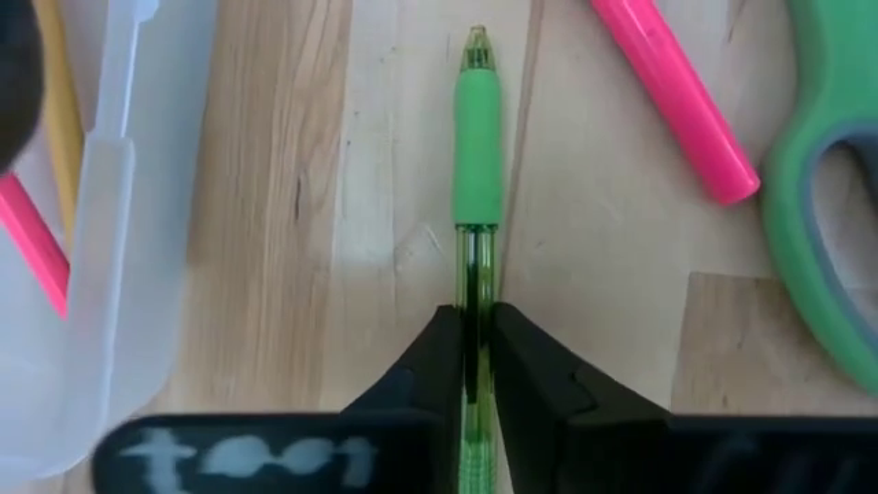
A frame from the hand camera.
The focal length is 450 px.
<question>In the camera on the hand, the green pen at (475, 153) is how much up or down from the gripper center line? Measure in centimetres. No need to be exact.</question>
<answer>up 4</answer>
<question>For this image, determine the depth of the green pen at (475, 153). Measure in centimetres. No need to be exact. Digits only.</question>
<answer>9</answer>
